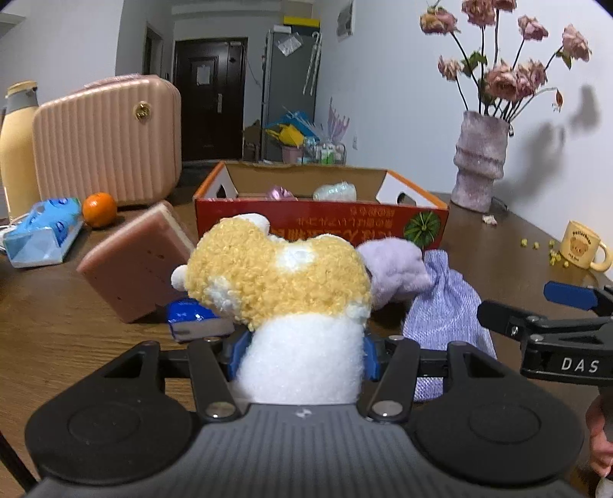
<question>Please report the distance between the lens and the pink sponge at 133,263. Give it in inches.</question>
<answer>That's 7 in.</answer>
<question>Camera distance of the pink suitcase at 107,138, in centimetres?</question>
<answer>Around 37 cm.</answer>
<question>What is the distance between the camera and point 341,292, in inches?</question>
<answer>Looks like 5 in.</answer>
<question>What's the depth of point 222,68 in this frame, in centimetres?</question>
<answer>Maybe 372 cm.</answer>
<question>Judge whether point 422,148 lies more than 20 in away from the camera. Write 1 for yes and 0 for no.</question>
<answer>1</answer>
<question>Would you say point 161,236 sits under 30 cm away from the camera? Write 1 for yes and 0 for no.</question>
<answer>1</answer>
